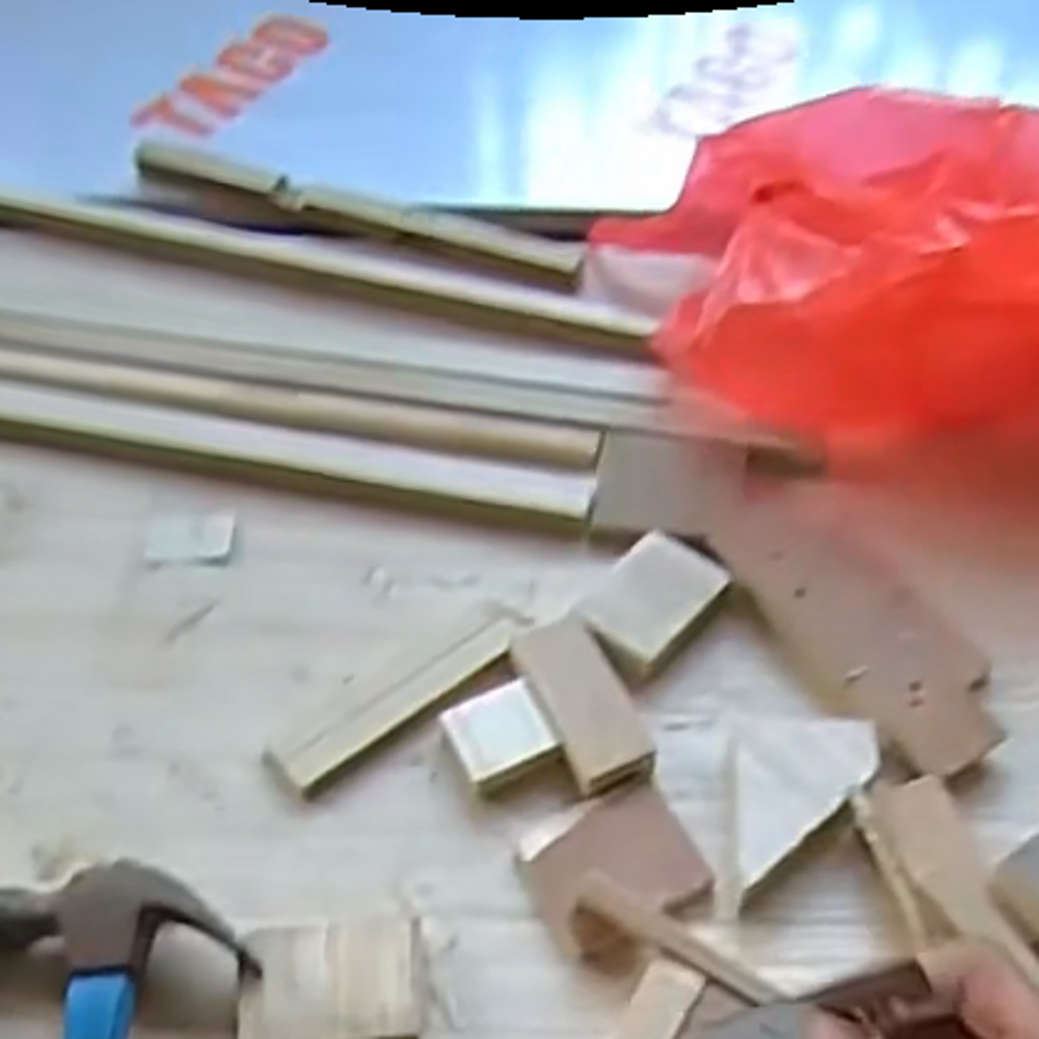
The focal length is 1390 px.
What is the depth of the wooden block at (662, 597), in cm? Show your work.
Opposite edges: (709, 557), (615, 659)
Actual span ~ 6.5 cm
Apparent span = sqrt((709 - 615)**2 + (659 - 557)**2) = 139 px
Distance from the camera = focal length * actual span / apparent span = 1390 * 6.5 / 139 = 65.0 cm
